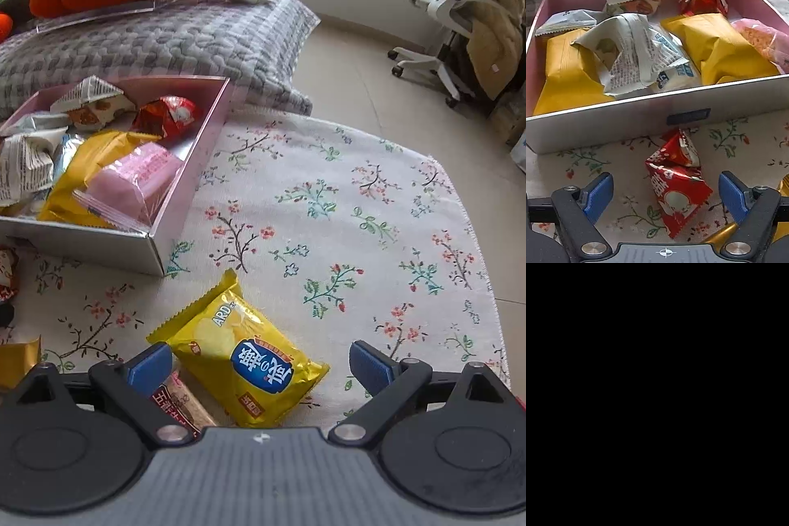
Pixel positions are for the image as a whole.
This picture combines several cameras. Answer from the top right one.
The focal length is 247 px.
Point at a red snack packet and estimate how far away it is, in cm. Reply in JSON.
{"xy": [678, 185], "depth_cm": 13.9}
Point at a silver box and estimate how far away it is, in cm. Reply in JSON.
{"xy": [613, 117], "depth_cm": 15.9}
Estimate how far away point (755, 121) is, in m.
0.197
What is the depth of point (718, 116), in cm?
18.8
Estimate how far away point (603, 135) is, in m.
0.173
